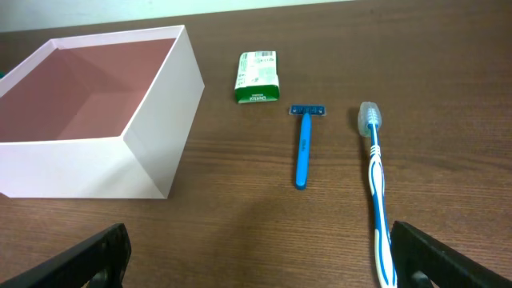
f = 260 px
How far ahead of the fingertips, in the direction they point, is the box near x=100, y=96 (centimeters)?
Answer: About 32.7 cm along the axis.
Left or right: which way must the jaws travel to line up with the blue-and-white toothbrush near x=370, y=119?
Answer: Should be right.
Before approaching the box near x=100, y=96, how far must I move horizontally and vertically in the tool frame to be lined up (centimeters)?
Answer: In the gripper frame, pointing the fingers straight at the box near x=100, y=96 calls for a shift of 24.4 cm left and 3.1 cm down.
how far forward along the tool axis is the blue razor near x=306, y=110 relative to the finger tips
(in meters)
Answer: Around 0.227 m to go.
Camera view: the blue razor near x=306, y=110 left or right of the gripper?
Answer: My answer: right.
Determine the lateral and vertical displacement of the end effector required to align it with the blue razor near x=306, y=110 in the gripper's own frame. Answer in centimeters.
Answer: It's 6.2 cm right and 2.3 cm down in the gripper's frame.
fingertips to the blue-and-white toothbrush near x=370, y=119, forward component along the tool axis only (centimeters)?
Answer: Something like 18.4 cm.
